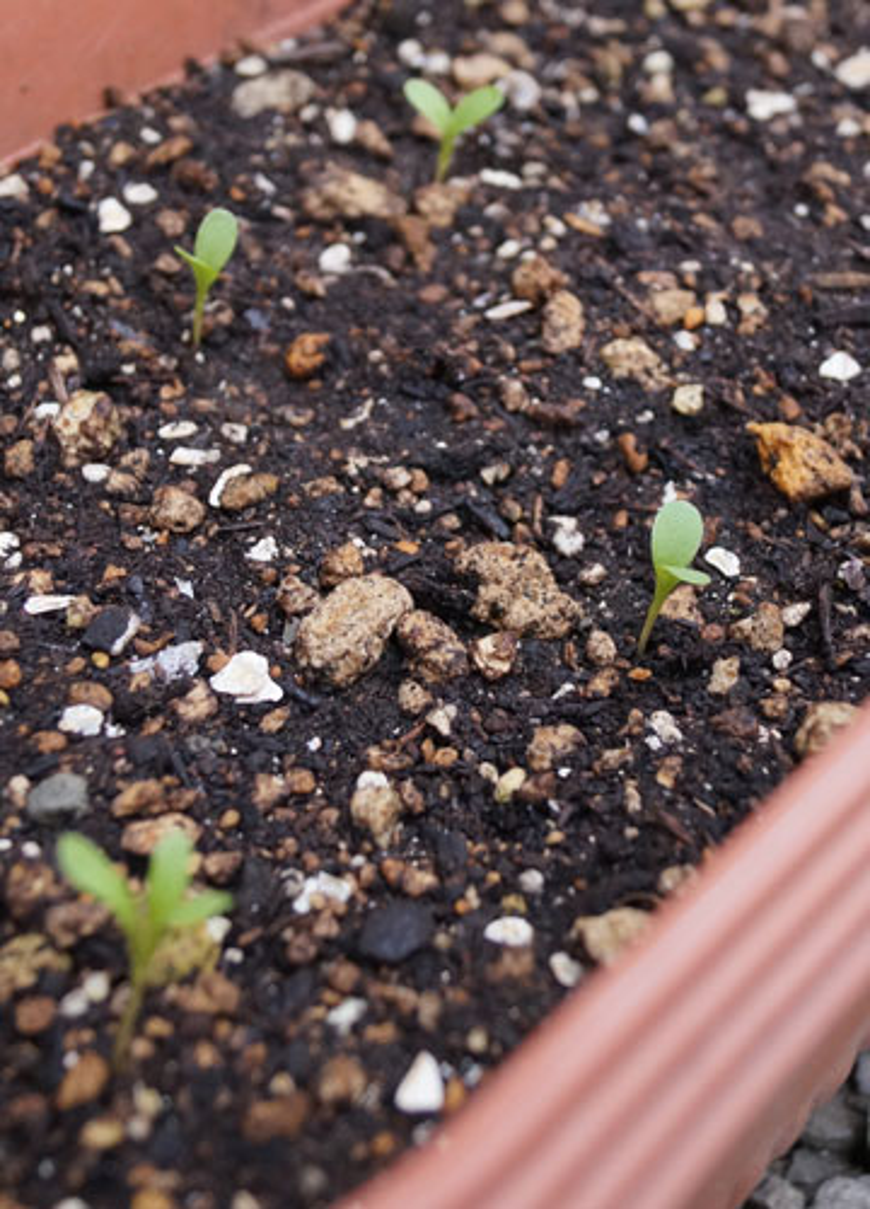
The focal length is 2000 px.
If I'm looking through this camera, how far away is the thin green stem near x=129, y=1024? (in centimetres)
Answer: Approximately 21.7 cm
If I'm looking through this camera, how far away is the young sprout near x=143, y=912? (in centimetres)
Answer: Approximately 22.9 cm
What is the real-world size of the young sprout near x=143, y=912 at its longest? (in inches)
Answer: Approximately 1.0 in
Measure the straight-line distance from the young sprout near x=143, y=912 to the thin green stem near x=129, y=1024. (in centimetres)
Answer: Approximately 1.6 cm
